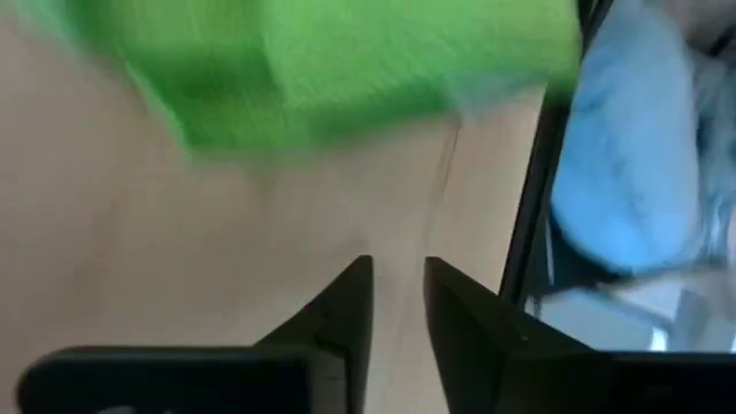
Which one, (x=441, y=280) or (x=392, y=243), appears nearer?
(x=441, y=280)

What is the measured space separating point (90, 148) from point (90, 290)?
31 mm

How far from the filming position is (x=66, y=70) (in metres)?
0.075

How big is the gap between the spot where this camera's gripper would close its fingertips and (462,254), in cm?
5.5

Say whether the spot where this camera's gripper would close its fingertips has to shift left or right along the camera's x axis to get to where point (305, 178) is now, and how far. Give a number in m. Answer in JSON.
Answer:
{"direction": "left", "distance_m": 0.029}

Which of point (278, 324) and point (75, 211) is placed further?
point (278, 324)

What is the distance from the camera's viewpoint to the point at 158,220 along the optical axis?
3.42 inches

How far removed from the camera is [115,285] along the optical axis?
0.274 ft

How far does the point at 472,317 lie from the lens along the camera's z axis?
2.71 inches

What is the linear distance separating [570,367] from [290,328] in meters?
0.042

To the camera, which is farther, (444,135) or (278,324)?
(444,135)

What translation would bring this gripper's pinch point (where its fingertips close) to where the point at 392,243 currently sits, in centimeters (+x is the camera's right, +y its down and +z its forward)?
(-0.2, -0.7, 2.4)

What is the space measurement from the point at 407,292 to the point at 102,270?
0.315ft

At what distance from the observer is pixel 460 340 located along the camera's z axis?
74 mm

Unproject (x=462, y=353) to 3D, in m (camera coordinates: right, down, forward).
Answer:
(0.018, 0.028, 0.073)

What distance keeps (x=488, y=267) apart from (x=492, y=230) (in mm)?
16

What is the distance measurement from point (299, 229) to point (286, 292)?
0.063 ft

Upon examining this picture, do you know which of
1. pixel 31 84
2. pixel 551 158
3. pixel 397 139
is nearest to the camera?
pixel 31 84

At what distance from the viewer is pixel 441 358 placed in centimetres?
8.6

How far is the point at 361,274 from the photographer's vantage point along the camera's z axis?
3.56 inches

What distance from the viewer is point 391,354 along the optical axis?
140 millimetres

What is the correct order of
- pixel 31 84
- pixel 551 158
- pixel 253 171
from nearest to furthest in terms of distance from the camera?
pixel 31 84, pixel 253 171, pixel 551 158

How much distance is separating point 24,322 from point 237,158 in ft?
0.182

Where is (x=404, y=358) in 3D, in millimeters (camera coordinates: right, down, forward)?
(13, 57, 144)

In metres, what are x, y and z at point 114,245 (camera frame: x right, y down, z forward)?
(-0.057, 0.008, 0.082)

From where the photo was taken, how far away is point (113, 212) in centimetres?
8.2

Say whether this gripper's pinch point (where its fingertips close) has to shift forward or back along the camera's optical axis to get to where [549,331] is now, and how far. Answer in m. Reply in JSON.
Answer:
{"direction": "back", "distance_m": 0.045}
